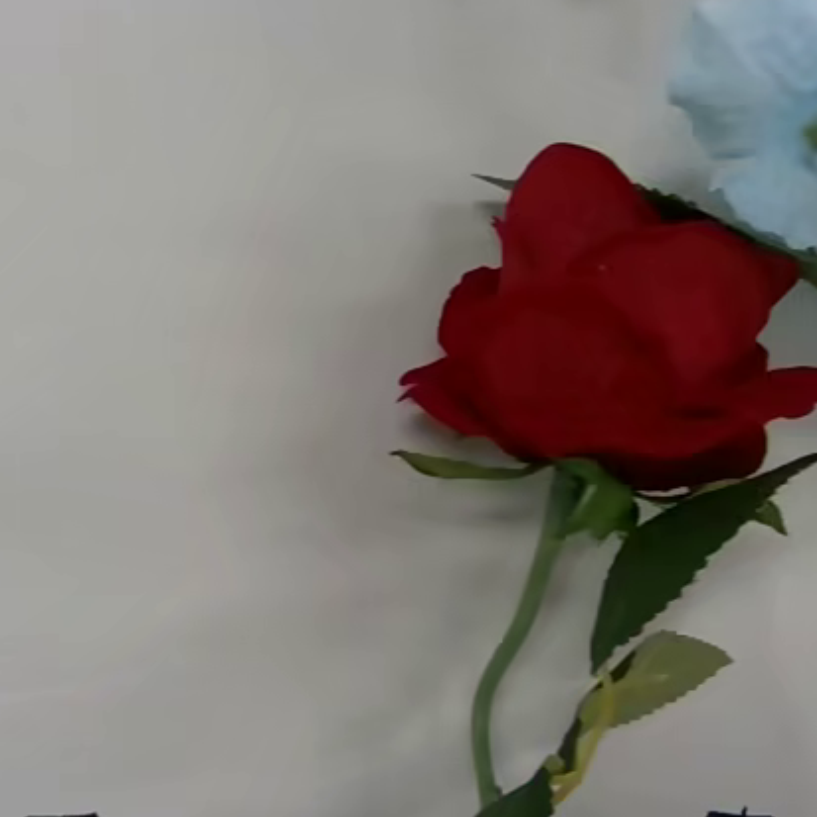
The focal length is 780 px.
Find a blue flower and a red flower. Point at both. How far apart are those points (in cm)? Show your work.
Blue flower: at (784, 99), depth ≈ 16.6 cm
Red flower: at (606, 333), depth ≈ 15.3 cm
Offset across the image ≈ 6.8 cm
Depth offset = 16.6 - 15.3 = 1.3 cm
Distance = √(offset across the image² + depth offset²) = √(6.8² + 1.3²) = 6.9 cm
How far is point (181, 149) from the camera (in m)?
0.200
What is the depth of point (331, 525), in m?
0.198
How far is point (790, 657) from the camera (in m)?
0.220
